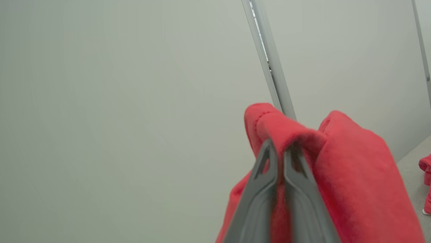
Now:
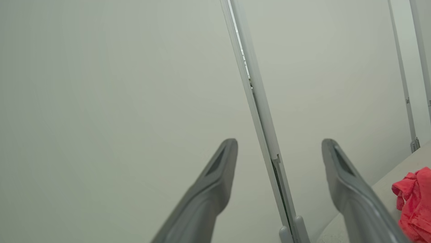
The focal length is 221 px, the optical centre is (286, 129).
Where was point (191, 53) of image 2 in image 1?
[211, 37]
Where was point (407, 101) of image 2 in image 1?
[427, 78]
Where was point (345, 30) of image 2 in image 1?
[362, 6]
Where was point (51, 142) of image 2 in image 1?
[86, 130]
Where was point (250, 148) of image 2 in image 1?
hidden
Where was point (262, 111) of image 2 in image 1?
[282, 93]
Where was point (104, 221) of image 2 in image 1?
[140, 203]
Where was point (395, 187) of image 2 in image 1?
[422, 162]
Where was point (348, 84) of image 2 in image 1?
[366, 63]
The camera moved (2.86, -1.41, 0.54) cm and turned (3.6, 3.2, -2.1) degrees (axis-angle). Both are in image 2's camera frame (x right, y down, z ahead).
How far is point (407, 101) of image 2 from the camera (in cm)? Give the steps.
Match in image 1: (427, 78)
Lens distortion: small
Corrected for the turn = (427, 78) rotated by (-3.6, -3.2, 2.1) degrees = (410, 99)
Disparity in x = 410 − 407 = 3 px, too small to triangulate
Estimated depth ≈ 134.2 cm
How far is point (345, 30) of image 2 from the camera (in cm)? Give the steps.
Match in image 1: (362, 6)
Lens distortion: small
Corrected for the turn = (362, 6) rotated by (-3.6, -3.2, 2.1) degrees = (350, 28)
Disparity in x = 350 − 345 = 5 px, too small to triangulate
Estimated depth ≈ 103.2 cm
